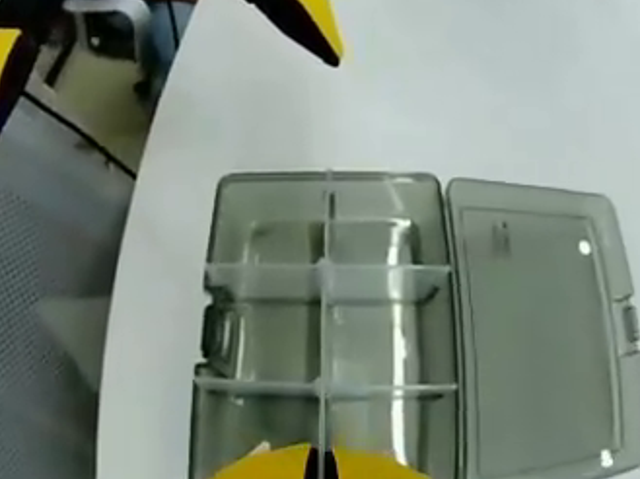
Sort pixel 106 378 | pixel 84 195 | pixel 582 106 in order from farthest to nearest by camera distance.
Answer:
pixel 582 106
pixel 84 195
pixel 106 378

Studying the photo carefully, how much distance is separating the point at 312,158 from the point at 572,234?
0.17 meters

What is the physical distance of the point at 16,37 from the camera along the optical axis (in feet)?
0.38

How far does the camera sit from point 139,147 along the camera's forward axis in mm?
1250

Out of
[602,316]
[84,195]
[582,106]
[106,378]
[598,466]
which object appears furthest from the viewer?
[582,106]

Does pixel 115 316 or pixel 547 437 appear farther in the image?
pixel 115 316

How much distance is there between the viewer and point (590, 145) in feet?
0.87

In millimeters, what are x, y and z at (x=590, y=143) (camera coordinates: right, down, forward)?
(211, -79, 267)

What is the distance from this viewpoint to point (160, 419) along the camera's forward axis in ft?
0.66

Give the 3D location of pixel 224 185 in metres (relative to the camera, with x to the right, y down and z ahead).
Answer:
(-0.049, -0.028, 0.208)

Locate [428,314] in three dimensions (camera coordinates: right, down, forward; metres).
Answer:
(0.057, 0.039, 0.209)

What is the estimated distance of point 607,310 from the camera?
19.0cm

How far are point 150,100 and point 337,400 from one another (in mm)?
1391

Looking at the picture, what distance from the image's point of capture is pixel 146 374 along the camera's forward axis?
213 mm

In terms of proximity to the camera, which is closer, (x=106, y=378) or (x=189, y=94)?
(x=106, y=378)

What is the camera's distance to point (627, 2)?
1.220 feet

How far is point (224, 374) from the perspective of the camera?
0.642ft

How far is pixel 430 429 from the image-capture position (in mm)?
185

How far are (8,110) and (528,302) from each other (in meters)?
0.26

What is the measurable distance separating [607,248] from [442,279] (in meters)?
0.12

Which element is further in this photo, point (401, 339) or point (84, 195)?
point (84, 195)

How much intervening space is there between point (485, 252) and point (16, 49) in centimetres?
23.9

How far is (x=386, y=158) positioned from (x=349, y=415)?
0.16m
